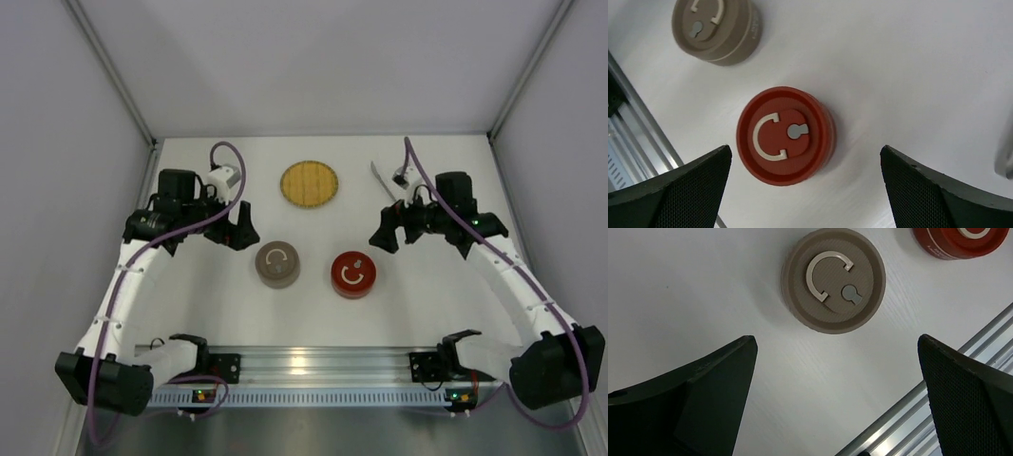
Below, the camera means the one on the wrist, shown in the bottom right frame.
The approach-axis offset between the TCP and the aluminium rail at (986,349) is 15.0 cm.
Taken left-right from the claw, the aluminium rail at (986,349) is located 23.9 cm right.
